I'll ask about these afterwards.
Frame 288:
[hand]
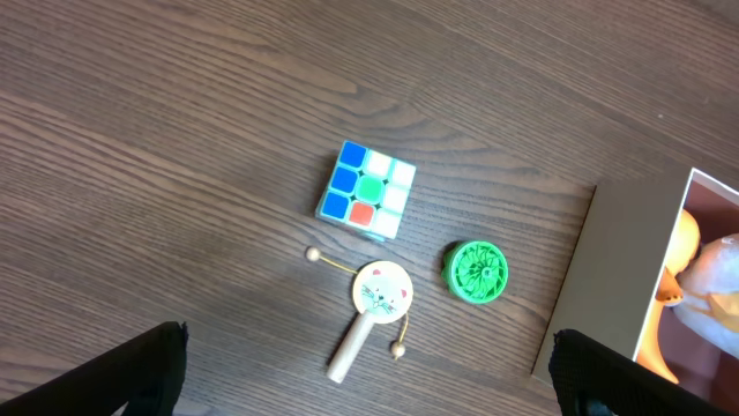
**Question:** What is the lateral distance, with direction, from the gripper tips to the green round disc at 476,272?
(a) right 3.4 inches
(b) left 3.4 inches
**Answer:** a

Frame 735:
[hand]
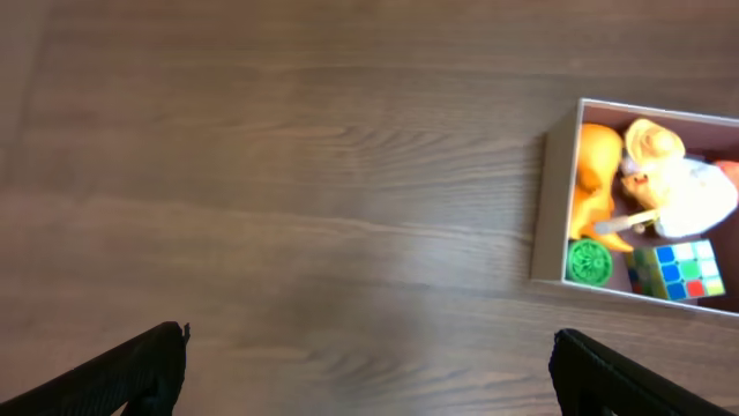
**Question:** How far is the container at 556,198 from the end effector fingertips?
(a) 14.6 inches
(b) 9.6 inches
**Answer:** a

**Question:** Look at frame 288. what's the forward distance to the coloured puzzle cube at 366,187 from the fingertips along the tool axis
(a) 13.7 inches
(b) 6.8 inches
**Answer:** b

